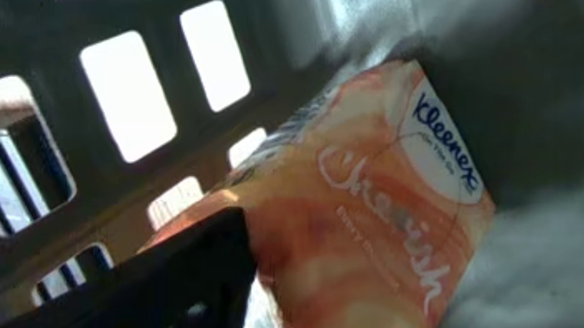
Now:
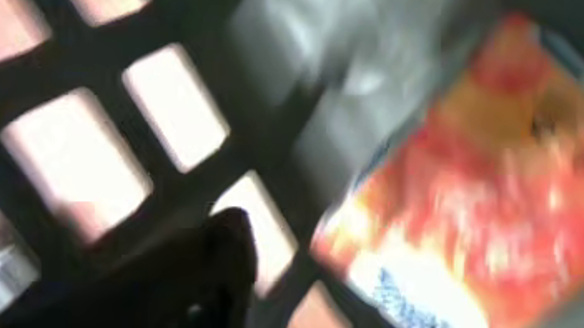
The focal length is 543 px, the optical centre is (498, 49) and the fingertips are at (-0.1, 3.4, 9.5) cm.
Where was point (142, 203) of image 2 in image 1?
[173, 139]
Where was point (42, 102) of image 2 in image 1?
[102, 38]
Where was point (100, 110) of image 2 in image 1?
[148, 54]
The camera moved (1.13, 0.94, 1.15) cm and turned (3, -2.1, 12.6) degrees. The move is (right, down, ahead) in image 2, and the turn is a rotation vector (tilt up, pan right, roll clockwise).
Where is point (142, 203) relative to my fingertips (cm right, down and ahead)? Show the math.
In image 1: (173, 139)
Lens distortion: small
Corrected for the turn = (173, 139) rotated by (-3, 2.1, -12.6) degrees = (225, 233)
Disparity in x = 225 − 142 = 83 px
Pixels from centre = 225 − 498 = -273 px
Depth = (focal length × move right − pixels from centre × move ahead) / disparity = (543 × 1.13 − (-273) × 1.15) / 83 = (613.59 − (-313.95)) / 83 = 927.54 / 83 = 11.2 cm
Right of the camera ≈ -7.5 cm
Down from the camera ≈ 3.2 cm
From the fingertips = (right, down, depth) − fingertips = (-7.5, 3.2, 11.2) − (-0.1, 3.4, 9.5) = (-7.4, -0.2, 1.7) cm
Is that point where the fingertips would close? no
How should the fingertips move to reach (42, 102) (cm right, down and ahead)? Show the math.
In image 1: (102, 38)
Lens distortion: small
Corrected for the turn = (102, 38) rotated by (-3, 2.1, -12.6) degrees = (140, 149)
Disparity in x = 140 − 42 = 98 px
Pixels from centre = 140 − 498 = -358 px
Depth = (focal length × move right − pixels from centre × move ahead) / disparity = (543 × 1.13 − (-358) × 1.15) / 98 = (613.59 − (-411.7)) / 98 = 1025.29 / 98 = 10.5 cm
Right of the camera ≈ -9.0 cm
Down from the camera ≈ 1.0 cm
From the fingertips = (right, down, depth) − fingertips = (-9.0, 1.0, 10.5) − (-0.1, 3.4, 9.5) = (-8.9, -2.4, 1.0) cm
Is that point where the fingertips would close? no
